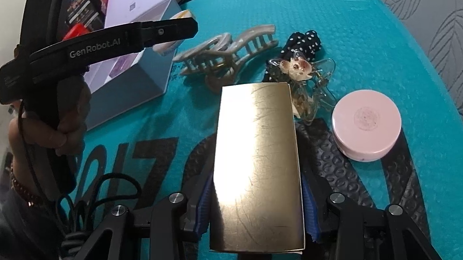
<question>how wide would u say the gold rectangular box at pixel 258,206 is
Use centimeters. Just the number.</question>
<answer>4.3</answer>
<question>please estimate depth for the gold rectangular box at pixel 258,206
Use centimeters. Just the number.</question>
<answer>8.6</answer>
